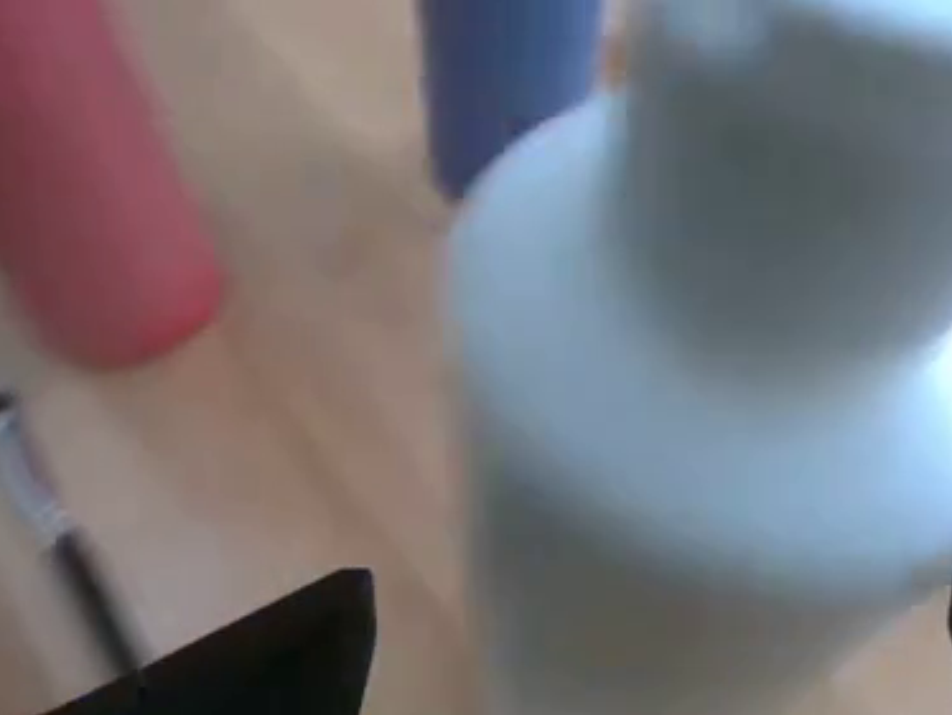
[request] If a box is put right beside the white bottle at 757,316 on its left-hand side in the picture, is it horizontally closer to the blue bottle at 510,44 than the white bottle at 757,316 is?
[reply] yes
[request] Measured horizontally, which is nearer the right border of the photo: the blue bottle at 510,44 or the white bottle at 757,316?
[reply] the white bottle
